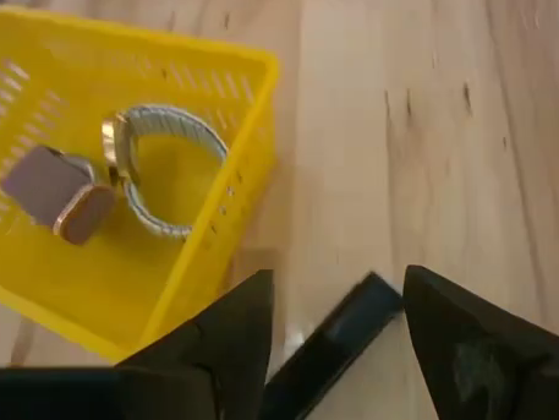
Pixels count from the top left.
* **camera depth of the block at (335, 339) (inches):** 5.7
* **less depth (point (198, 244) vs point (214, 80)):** point (198, 244)
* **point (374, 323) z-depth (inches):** 5.7
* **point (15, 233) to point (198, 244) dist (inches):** 5.5
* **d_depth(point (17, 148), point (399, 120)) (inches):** 1.1
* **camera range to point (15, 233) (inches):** 8.3
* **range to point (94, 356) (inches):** 7.2
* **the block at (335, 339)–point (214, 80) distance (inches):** 4.5
